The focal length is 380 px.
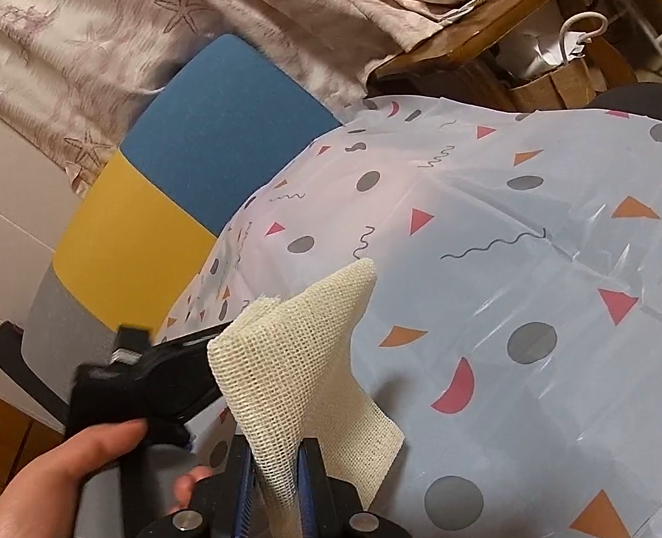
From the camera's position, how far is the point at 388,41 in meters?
0.76

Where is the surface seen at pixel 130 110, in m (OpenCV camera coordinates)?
(-0.478, -0.430, 0.810)

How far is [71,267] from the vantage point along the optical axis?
0.82m

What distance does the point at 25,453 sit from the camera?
1031 mm

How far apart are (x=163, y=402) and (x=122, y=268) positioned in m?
0.77

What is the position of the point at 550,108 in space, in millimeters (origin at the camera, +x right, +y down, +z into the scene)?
(432, -333, 605)

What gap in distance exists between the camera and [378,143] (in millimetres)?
471

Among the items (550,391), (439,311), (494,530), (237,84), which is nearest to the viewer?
(494,530)

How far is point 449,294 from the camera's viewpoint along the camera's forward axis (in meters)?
0.26

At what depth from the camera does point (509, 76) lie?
680mm

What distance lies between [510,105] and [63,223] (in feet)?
4.03

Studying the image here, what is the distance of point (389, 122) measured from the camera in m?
0.56

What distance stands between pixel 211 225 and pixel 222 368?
0.77 metres

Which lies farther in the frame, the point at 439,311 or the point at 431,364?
the point at 439,311

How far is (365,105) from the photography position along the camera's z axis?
69.1 centimetres

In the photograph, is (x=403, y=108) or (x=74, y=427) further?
(x=403, y=108)

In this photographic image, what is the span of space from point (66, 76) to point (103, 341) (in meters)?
0.73

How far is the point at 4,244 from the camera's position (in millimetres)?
930

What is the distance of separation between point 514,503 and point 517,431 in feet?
0.12

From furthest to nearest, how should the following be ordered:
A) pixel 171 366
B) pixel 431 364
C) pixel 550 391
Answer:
pixel 431 364 → pixel 171 366 → pixel 550 391

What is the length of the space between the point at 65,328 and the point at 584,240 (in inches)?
43.98

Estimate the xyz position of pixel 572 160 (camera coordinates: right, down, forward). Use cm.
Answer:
(20.0, -9.9, 25.9)

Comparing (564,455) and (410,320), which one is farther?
(410,320)
